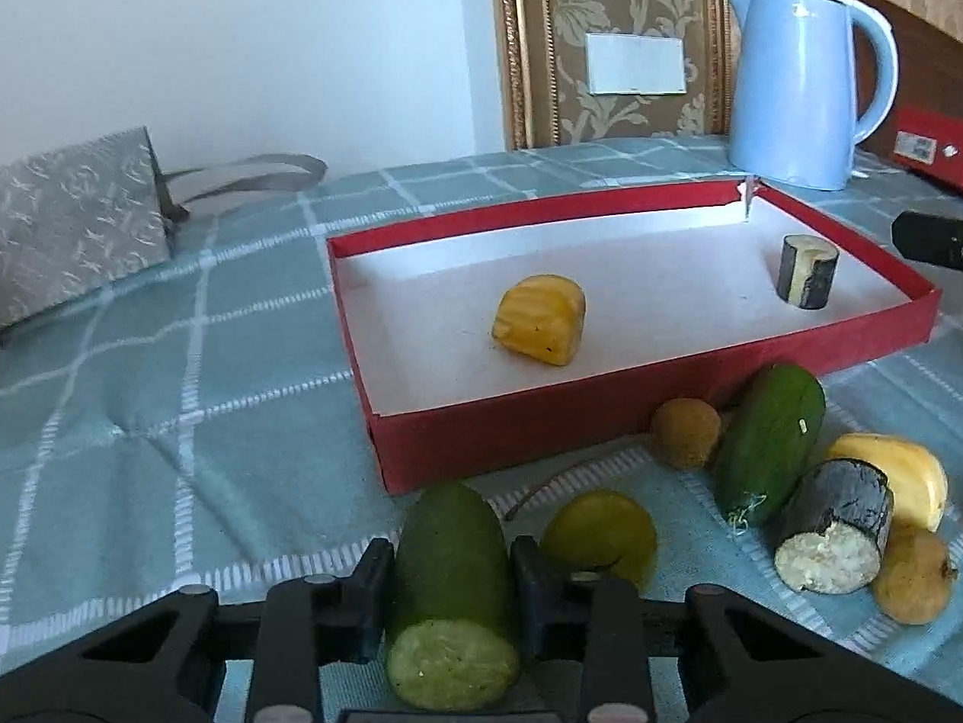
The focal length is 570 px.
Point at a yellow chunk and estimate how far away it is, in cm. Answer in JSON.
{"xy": [539, 319], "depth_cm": 24.6}
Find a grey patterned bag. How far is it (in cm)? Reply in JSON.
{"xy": [44, 229], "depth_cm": 35.7}
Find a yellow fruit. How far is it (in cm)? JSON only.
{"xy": [916, 473], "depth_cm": 14.0}
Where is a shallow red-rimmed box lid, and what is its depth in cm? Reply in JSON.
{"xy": [442, 415], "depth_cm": 18.4}
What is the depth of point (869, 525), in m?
0.13
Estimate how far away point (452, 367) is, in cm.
26.0
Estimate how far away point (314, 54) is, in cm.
61.7
